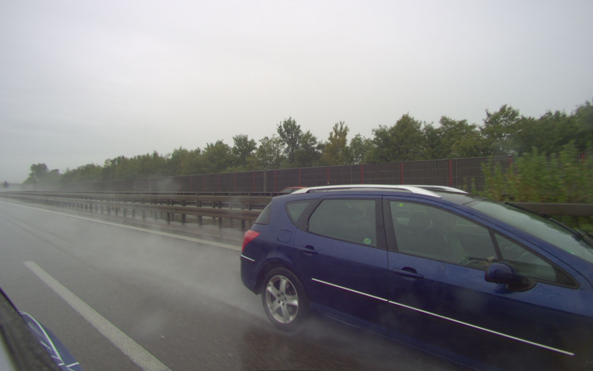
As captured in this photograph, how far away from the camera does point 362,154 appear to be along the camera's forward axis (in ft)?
119

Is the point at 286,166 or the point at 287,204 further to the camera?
the point at 286,166

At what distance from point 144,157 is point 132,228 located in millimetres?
64639

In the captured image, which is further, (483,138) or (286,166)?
(286,166)

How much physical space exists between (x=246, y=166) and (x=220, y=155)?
487 centimetres

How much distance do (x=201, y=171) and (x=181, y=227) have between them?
4145 cm

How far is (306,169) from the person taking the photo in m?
34.9

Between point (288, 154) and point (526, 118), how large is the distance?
27.6 m

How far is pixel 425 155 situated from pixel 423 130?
3559 millimetres

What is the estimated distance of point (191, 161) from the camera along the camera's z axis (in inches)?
2109

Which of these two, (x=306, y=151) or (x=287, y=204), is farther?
(x=306, y=151)

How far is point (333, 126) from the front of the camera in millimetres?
36854

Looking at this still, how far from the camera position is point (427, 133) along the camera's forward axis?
30.0 metres

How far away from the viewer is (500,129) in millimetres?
25276

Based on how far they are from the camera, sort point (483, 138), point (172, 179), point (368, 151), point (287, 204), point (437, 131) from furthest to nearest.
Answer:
1. point (172, 179)
2. point (368, 151)
3. point (437, 131)
4. point (483, 138)
5. point (287, 204)

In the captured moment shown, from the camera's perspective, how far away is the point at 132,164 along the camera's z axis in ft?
227

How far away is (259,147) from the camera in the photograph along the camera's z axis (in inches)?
1751

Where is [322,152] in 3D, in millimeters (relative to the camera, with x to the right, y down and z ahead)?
(4144, -4100, 41260)

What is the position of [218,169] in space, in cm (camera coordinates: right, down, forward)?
(-1198, -242, 5029)

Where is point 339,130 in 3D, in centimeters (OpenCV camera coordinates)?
(571, -636, 3706)

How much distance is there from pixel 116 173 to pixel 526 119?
83.3 m

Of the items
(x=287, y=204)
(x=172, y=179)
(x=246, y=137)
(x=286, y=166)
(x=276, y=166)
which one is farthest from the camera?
(x=172, y=179)

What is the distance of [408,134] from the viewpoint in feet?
95.5
